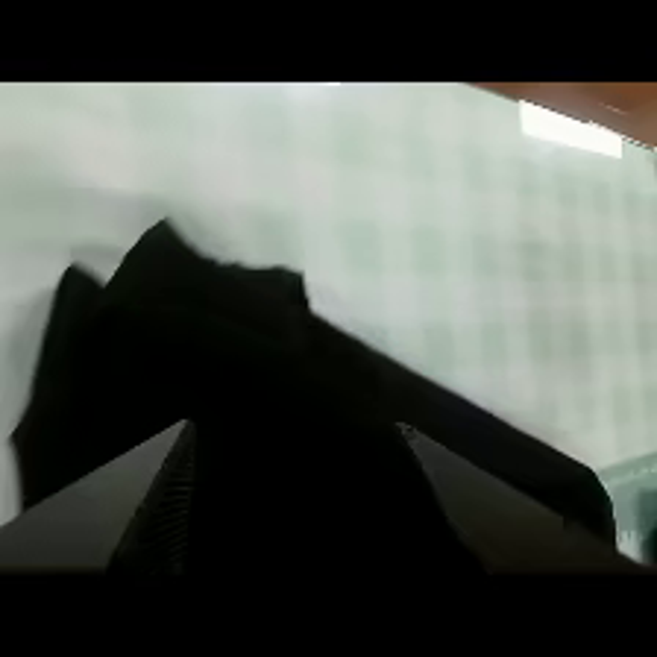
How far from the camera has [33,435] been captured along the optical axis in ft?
1.088

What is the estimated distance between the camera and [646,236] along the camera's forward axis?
81.0cm

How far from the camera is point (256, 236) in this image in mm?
446

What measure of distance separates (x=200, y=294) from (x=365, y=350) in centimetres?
13.1

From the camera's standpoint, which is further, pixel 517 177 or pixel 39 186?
pixel 517 177

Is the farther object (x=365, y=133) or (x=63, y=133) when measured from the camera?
(x=365, y=133)

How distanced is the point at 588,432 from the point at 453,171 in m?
0.289

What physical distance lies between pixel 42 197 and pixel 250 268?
131 mm

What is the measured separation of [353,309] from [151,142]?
0.177 m

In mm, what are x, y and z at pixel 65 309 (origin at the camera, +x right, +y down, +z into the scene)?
(-121, -15, 354)

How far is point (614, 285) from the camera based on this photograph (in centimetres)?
74.7

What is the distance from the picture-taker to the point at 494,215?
24.36 inches

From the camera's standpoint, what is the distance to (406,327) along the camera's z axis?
52.7 cm

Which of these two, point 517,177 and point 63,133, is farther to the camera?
point 517,177

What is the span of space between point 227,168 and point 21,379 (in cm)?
18.1

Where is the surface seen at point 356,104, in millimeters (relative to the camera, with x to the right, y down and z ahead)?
(37, -175, 522)

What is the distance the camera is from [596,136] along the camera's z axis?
760mm

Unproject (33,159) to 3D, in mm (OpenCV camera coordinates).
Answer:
(-139, -92, 358)

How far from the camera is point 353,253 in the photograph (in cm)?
50.0

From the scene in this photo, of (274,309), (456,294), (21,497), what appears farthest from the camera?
(456,294)

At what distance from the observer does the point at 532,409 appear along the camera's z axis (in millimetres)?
625

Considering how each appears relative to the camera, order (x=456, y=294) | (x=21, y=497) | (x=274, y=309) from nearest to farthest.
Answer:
(x=21, y=497) → (x=274, y=309) → (x=456, y=294)

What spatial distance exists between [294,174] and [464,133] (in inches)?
8.26
